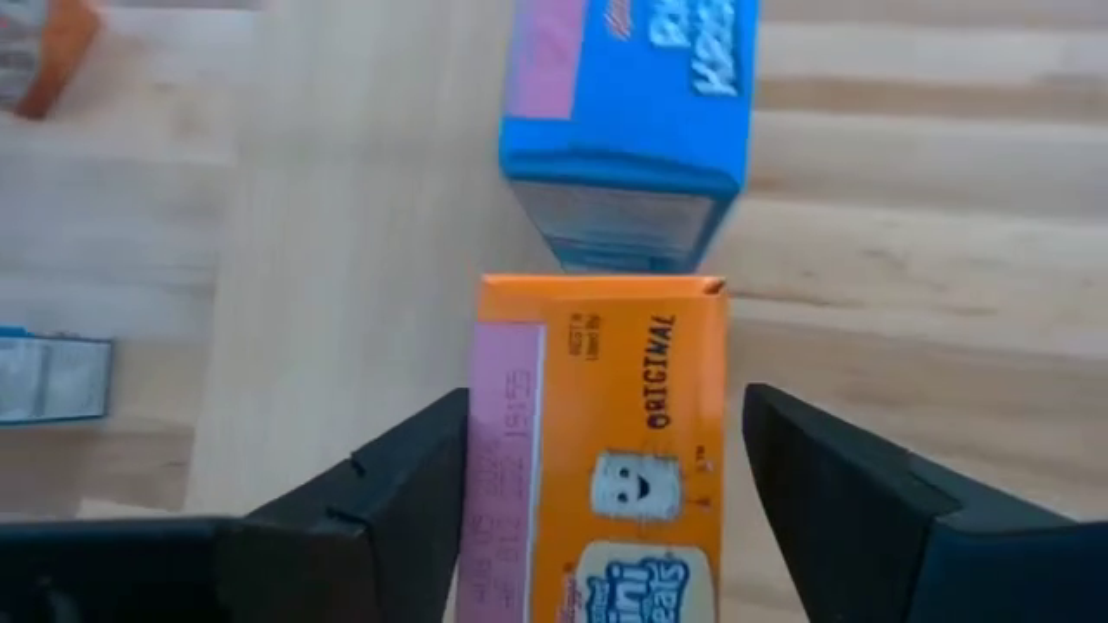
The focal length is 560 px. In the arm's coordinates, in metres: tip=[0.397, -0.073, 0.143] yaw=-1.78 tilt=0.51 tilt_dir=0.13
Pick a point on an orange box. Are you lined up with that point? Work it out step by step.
Orange box: at (598, 452)
Where the gripper would land: (618, 408)
Gap right in the image ≈ -0.002 m
Gap up in the image ≈ -0.006 m
Image right, in the arm's axes = (cos(yaw), sin(yaw)) = (cos(-1.78), sin(-1.78)) = (-0.208, -0.978)
Image up, in the arm's axes = (-sin(yaw), cos(yaw)) = (0.978, -0.208)
Move = gap right × image right + gap up × image up = -0.002 × (-0.208, -0.978) + (-0.006) × (0.978, -0.208) = (-0.005, 0.003) m
New position = tip + move = (0.397, -0.073) + (-0.005, 0.003) = (0.392, -0.070) m
Distance to move = √((-0.005)² + 0.003²) = 0.006 m
Lined up (within 0.02 m)? 0.006 < 0.02, so yes
